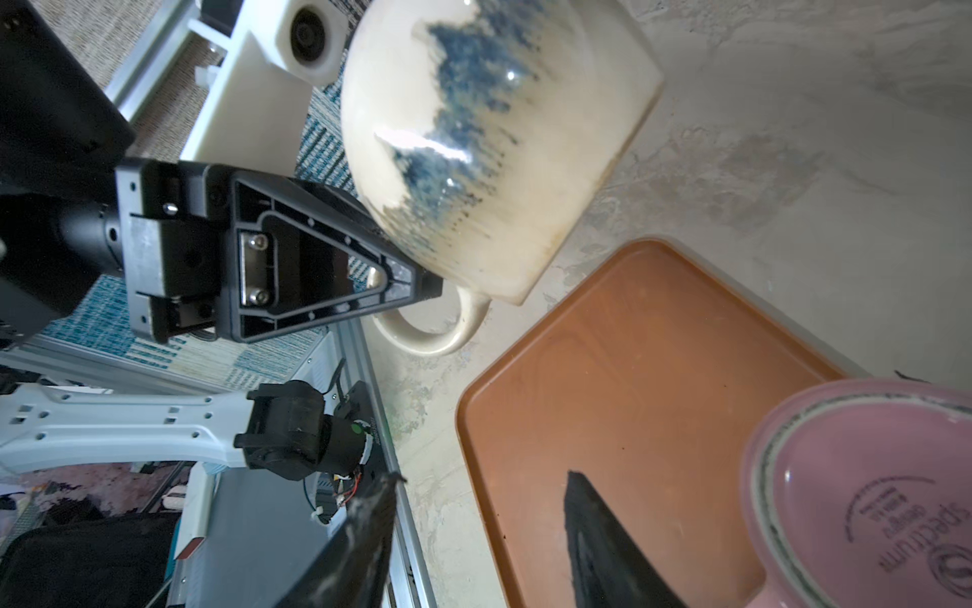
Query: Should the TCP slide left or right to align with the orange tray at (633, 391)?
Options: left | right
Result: right
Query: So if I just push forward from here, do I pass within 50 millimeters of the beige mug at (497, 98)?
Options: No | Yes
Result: No
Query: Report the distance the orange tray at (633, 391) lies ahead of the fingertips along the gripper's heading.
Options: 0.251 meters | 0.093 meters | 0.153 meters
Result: 0.153 meters
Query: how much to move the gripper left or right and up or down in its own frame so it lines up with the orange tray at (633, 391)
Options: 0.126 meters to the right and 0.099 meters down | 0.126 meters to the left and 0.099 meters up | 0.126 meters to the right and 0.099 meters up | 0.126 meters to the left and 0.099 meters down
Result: 0.126 meters to the right and 0.099 meters down
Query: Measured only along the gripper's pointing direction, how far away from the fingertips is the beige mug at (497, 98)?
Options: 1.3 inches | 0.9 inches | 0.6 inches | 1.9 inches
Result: 1.3 inches
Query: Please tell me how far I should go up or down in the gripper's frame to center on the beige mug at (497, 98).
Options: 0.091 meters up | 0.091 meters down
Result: 0.091 meters up
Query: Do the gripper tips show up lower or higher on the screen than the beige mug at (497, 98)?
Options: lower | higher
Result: lower
